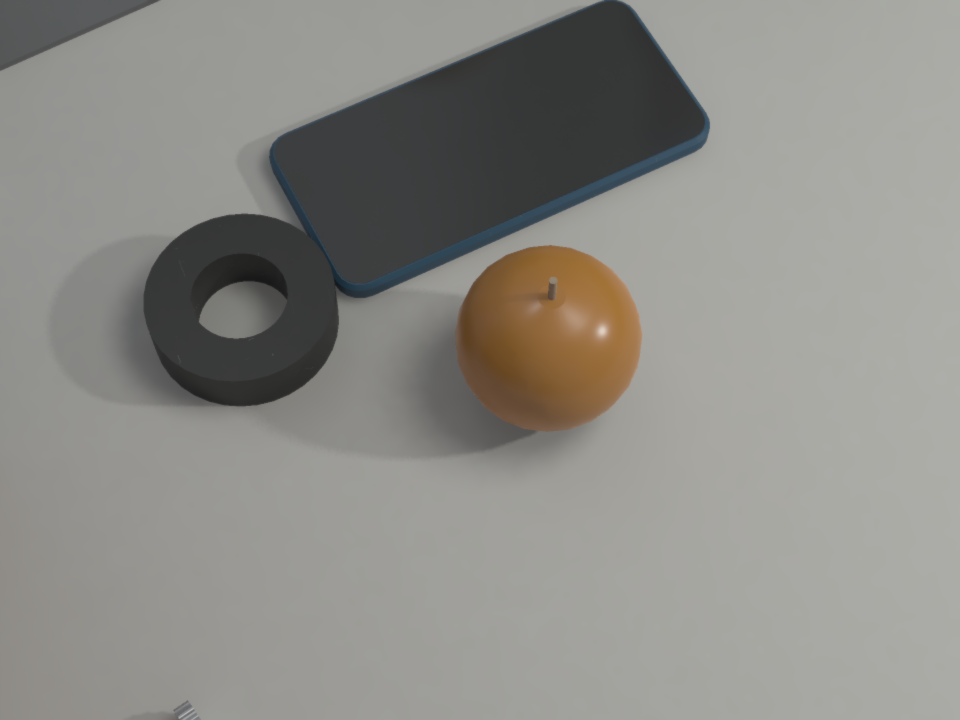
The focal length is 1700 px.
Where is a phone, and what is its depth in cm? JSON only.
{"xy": [486, 146], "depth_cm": 60.0}
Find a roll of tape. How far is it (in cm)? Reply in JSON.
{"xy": [223, 265], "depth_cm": 57.2}
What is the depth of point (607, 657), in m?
0.525
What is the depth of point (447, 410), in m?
0.563
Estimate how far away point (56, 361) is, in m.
0.571
